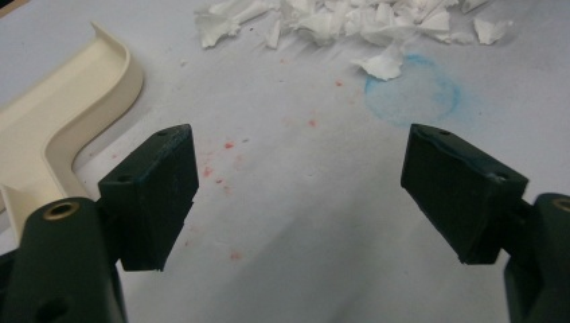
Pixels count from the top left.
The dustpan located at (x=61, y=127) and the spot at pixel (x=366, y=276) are 17.4 cm apart.
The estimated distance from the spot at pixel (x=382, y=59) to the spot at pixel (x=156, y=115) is 13.7 cm.
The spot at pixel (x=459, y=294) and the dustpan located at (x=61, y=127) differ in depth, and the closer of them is the spot at pixel (x=459, y=294).
